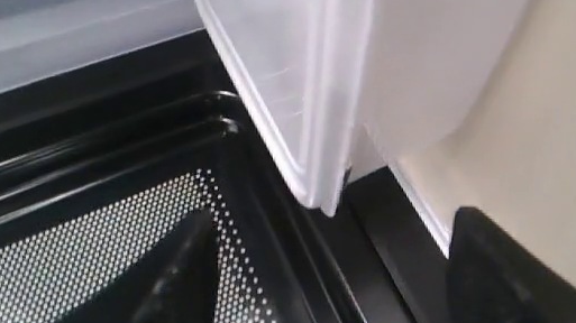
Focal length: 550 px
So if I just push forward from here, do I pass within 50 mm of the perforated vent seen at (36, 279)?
no
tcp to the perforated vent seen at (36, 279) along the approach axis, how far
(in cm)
7.4 cm
